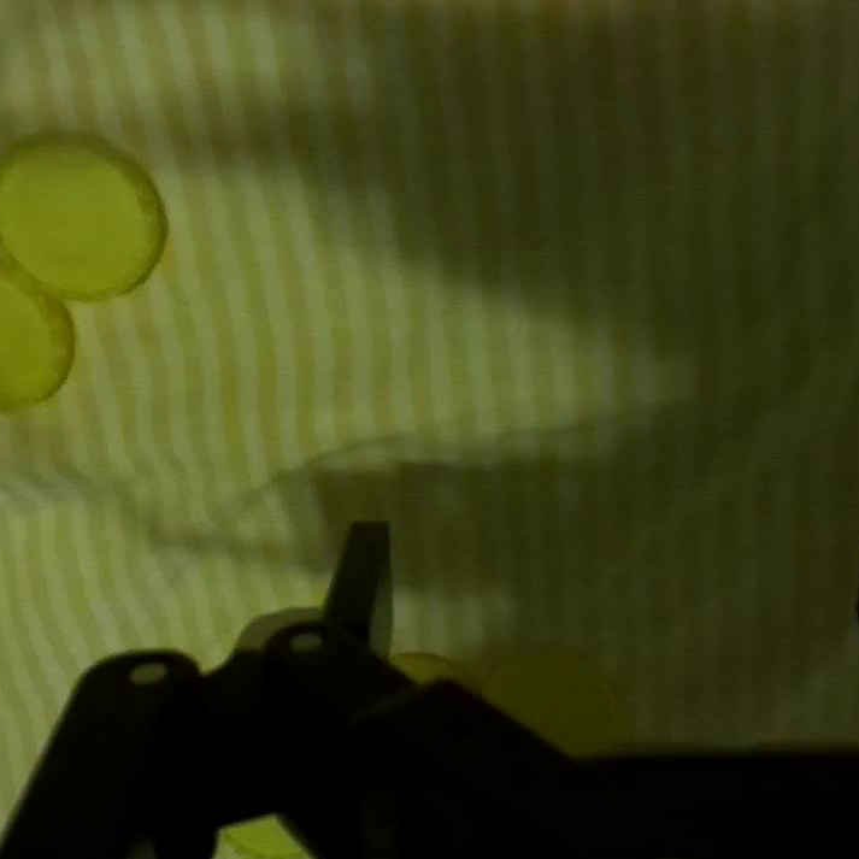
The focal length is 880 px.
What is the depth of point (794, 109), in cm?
15.7
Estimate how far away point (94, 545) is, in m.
0.20
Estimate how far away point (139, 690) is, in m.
0.10
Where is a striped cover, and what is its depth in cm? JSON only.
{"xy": [652, 284], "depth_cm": 17.1}
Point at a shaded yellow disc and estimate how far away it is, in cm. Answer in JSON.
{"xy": [545, 688], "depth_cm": 20.6}
